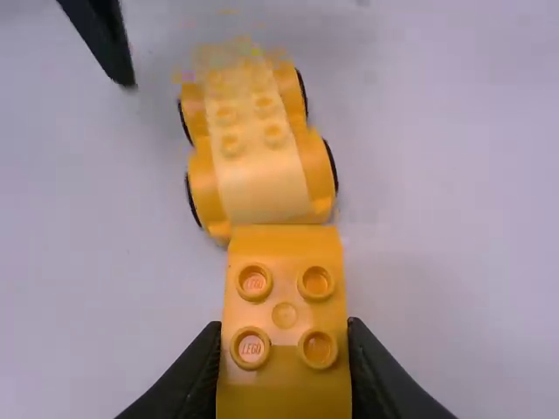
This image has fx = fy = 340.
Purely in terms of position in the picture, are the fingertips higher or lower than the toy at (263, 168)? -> lower
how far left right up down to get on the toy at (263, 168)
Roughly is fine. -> 1 cm to the left / 3 cm up
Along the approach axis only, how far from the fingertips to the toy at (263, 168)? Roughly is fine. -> 5 cm
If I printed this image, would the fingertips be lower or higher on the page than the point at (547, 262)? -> lower
